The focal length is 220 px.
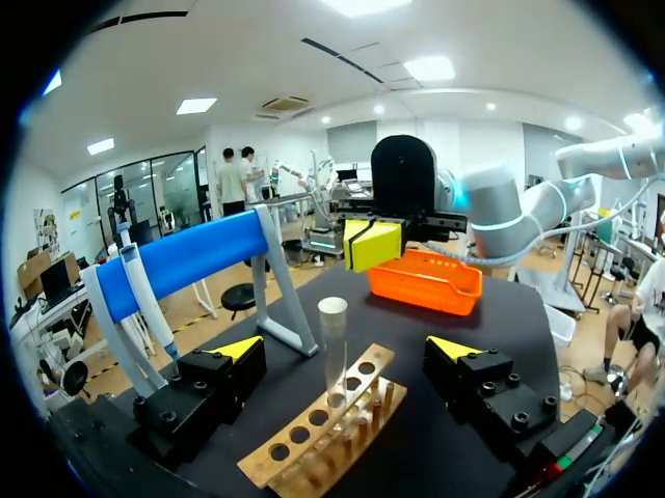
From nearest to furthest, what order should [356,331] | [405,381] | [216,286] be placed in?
[405,381]
[356,331]
[216,286]

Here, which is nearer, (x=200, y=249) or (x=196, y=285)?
(x=200, y=249)

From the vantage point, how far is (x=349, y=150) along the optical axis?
574.3 centimetres

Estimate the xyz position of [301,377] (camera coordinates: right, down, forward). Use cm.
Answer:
(-7.0, 20.3, 33.7)

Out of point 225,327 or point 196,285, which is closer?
point 225,327

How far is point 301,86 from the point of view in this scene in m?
2.643

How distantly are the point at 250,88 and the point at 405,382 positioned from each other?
3705mm

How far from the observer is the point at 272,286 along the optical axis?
7.275ft

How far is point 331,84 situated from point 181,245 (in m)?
3.705

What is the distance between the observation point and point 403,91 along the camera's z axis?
9.393 feet

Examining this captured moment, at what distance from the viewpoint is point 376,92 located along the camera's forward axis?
308.7 cm

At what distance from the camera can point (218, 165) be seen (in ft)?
12.273

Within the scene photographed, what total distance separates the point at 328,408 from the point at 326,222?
291.9 centimetres

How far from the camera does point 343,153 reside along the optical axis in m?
5.882

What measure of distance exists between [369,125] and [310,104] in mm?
2139

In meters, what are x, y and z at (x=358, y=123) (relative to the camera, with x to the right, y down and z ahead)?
(0.447, -3.718, 5.231)

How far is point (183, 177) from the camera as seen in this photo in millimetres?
4257

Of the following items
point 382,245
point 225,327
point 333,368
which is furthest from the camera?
point 225,327

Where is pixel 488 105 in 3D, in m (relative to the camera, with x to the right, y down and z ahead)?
(2.703, -2.854, 2.640)

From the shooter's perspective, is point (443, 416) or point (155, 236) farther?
point (155, 236)

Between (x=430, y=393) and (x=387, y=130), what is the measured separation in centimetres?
591.3

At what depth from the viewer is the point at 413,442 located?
0.681ft

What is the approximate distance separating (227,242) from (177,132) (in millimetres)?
5094
